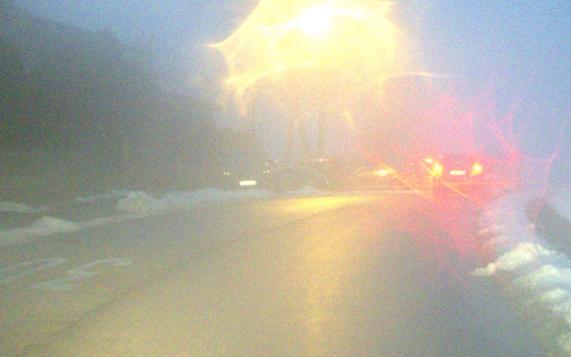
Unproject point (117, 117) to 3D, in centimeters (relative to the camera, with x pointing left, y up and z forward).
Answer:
(512, 184, 4660)

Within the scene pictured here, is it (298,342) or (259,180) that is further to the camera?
(259,180)

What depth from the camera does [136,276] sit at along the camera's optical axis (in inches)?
633

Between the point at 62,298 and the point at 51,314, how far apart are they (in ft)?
4.71

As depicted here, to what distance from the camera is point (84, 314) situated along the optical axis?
12.8m

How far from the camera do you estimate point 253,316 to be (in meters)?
12.9

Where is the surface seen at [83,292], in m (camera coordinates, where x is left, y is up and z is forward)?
(1.88, -1.06, 14.28)

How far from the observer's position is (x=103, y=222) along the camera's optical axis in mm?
27000

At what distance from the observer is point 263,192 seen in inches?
1981

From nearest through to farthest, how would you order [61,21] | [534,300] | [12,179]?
[534,300] → [61,21] → [12,179]

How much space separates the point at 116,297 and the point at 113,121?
107 feet

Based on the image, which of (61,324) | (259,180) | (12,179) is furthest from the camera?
(259,180)

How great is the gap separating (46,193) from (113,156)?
31.4 ft

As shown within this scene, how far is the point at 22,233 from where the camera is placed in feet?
73.2

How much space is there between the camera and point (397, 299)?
1369 centimetres

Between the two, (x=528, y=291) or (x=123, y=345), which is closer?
(x=123, y=345)

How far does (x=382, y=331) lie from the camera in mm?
11694

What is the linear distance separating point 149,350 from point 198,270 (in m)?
6.19

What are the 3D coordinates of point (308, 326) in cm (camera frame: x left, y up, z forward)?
(-17, -114, 1186)

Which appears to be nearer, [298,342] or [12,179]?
[298,342]

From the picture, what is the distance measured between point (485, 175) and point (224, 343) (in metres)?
38.3

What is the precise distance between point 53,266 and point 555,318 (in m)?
7.15

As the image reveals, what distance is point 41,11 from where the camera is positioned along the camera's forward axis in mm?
26108
